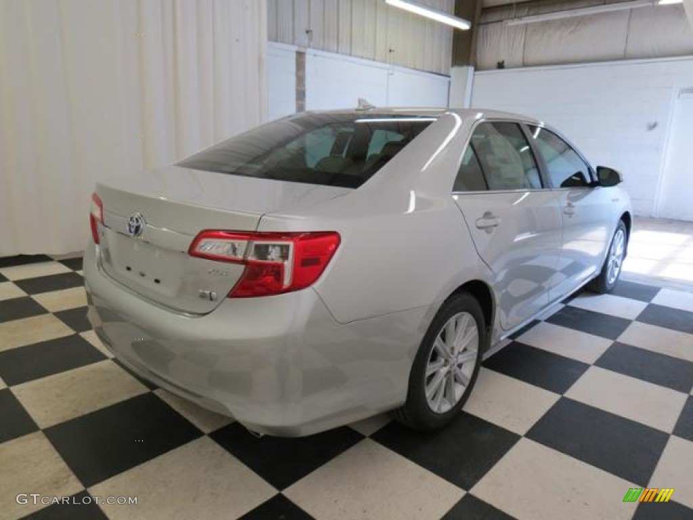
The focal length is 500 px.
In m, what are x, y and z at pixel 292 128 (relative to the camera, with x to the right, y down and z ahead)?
(-0.21, -0.52, 1.99)

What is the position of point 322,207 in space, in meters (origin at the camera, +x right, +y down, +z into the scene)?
(-0.06, -0.13, 1.27)

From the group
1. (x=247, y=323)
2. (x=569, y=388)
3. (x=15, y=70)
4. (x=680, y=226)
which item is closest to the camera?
(x=247, y=323)

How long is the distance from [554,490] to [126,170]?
3699mm

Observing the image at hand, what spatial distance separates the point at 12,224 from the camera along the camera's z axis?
356cm

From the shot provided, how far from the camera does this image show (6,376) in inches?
78.6

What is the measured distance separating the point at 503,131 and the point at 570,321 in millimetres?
1371

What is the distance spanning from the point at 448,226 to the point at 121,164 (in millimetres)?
3223

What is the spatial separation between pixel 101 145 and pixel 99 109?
0.27 metres

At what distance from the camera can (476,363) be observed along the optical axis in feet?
6.08

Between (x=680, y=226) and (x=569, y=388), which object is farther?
(x=680, y=226)

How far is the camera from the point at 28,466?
148 centimetres

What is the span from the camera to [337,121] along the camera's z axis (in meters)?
1.95

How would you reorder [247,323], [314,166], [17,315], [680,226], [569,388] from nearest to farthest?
1. [247,323]
2. [314,166]
3. [569,388]
4. [17,315]
5. [680,226]

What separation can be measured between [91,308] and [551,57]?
8.40 meters

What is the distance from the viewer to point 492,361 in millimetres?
2314

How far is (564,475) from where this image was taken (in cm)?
155

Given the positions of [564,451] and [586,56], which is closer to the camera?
[564,451]

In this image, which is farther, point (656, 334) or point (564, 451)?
point (656, 334)

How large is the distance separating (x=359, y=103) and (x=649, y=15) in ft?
23.3

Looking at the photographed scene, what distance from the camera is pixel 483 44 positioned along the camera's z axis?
8.82 metres

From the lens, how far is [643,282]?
3822mm

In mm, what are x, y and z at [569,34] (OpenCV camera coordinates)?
(3491, -3523, 7902)
